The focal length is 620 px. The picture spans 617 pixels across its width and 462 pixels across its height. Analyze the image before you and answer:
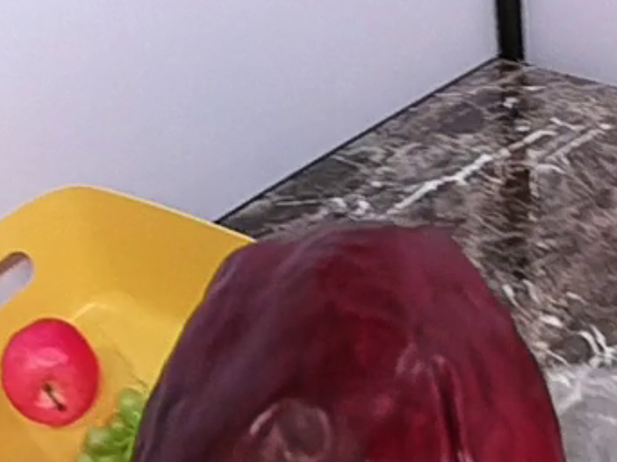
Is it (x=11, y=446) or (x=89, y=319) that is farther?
(x=89, y=319)

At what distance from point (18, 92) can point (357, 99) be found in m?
0.385

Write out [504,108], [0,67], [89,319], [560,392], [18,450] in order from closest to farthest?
1. [560,392]
2. [18,450]
3. [0,67]
4. [89,319]
5. [504,108]

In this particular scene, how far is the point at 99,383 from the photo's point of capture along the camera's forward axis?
1.435ft

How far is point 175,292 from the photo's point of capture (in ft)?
1.496

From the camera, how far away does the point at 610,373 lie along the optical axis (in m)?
0.349

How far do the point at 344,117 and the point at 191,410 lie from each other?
64.7 centimetres

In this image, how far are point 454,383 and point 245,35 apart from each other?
56.2 centimetres

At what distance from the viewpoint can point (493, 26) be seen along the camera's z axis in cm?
82.9

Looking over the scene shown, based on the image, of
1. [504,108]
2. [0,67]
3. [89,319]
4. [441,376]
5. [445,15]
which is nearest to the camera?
[441,376]

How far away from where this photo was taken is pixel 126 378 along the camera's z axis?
0.446m

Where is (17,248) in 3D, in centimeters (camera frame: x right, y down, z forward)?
(-24.0, 1.4, 47.0)

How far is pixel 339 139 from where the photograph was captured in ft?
2.328

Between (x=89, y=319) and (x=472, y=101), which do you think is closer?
(x=89, y=319)

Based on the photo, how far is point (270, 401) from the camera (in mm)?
70

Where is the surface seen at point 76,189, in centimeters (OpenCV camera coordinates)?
(-18.7, -3.3, 47.3)

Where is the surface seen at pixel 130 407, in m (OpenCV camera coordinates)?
(-0.113, 0.109, 0.366)

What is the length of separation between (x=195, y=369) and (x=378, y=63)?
2.205ft

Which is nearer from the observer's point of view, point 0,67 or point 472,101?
point 0,67

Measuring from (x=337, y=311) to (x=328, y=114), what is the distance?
62.6cm

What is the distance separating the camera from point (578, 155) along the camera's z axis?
1.878ft

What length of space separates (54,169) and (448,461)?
0.507 meters

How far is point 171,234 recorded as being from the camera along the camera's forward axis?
0.418 metres
